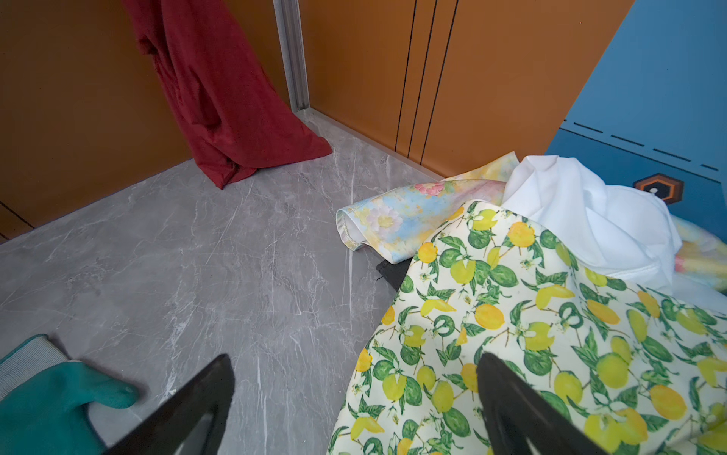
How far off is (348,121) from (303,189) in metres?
0.282

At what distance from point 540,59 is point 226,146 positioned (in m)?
0.513

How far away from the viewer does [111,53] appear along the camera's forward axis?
1.457 feet

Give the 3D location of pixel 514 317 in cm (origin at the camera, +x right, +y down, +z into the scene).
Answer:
(14.0, 8.0, 22.5)

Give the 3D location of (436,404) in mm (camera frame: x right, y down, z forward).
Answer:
(76, 163, 242)

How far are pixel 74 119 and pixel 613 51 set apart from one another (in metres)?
0.822

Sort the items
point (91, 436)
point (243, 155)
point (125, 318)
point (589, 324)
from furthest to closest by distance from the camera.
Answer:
point (243, 155) > point (125, 318) > point (91, 436) > point (589, 324)

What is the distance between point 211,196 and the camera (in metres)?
0.487

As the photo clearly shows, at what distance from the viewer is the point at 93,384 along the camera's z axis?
10.61 inches

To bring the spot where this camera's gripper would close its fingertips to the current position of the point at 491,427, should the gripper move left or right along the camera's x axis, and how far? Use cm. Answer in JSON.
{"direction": "right", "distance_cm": 4.6}

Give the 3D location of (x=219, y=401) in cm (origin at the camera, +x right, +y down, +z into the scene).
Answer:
(-4.6, 5.7, 8.5)

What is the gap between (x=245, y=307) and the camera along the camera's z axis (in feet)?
1.134

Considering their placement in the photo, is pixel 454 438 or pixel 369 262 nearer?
pixel 454 438

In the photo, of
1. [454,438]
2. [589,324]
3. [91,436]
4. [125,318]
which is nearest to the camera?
[589,324]

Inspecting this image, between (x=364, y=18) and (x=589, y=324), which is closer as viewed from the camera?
(x=589, y=324)

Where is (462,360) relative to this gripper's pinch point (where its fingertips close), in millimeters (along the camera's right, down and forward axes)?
(100, 70, 142)

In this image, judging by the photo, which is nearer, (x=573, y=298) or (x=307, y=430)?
(x=573, y=298)

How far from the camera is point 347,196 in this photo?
0.488 metres

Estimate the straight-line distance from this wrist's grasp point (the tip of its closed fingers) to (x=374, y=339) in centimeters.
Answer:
19.9

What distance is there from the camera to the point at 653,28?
27.7 cm

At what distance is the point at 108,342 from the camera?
0.314m

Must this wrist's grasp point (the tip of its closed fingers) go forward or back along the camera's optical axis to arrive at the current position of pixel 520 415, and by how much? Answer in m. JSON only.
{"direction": "back", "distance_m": 0.024}

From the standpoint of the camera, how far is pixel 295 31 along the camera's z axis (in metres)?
0.643

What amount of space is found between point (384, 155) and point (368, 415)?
1.510ft

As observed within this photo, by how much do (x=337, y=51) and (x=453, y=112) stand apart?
31.4 centimetres

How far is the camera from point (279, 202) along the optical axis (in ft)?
1.567

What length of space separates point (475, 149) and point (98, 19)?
67.6 centimetres
